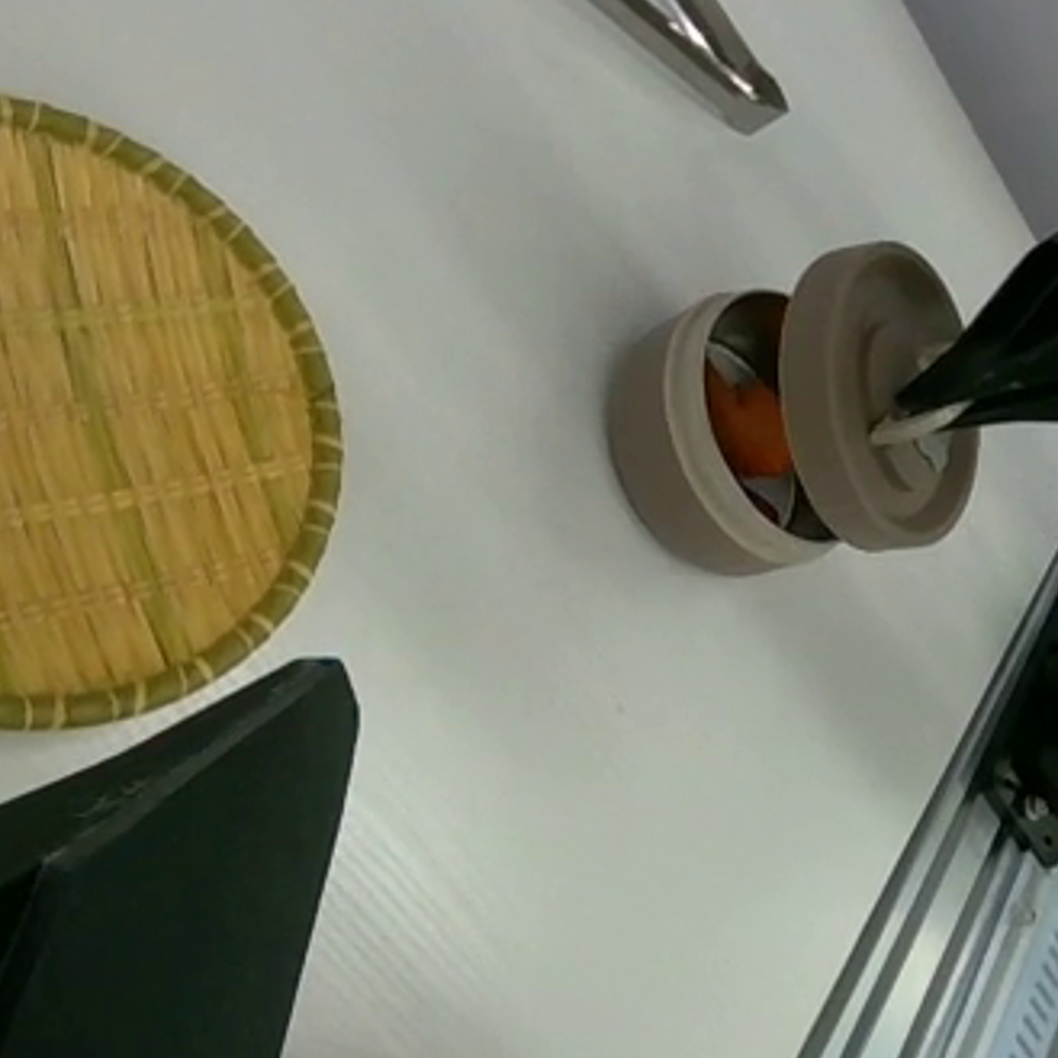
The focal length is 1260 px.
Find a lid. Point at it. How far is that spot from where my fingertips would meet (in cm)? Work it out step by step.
Where the fingertips would meet: pixel (702, 688), depth ≈ 14.9 cm
Lid: pixel (876, 313), depth ≈ 46.1 cm
Ahead = object depth − fingertip depth = 46.1 − 14.9 = 31.2 cm
Right of the fingertips ≈ 6.6 cm
Down from the fingertips ≈ -9.7 cm
Total distance = √(ahead² + right² + down²) = √(31.2² + 6.6² + (-9.7)²) = 33.3 cm
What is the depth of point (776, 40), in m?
0.67
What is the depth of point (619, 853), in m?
0.46
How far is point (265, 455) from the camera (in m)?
0.39
